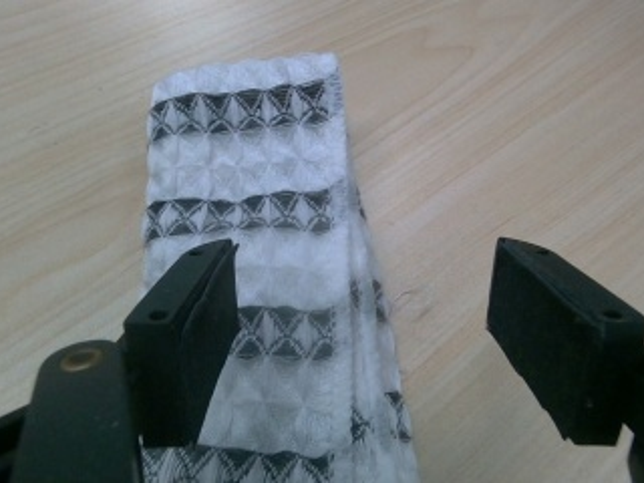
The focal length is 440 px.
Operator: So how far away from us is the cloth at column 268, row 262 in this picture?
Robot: 0.128 m
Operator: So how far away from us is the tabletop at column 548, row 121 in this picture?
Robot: 0.191 m
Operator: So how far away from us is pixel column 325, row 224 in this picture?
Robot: 0.132 m
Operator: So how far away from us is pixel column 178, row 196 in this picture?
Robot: 0.139 m
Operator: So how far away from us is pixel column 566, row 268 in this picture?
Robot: 0.081 m
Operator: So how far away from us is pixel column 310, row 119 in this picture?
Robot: 0.143 m
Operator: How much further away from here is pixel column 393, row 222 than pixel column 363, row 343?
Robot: 0.040 m
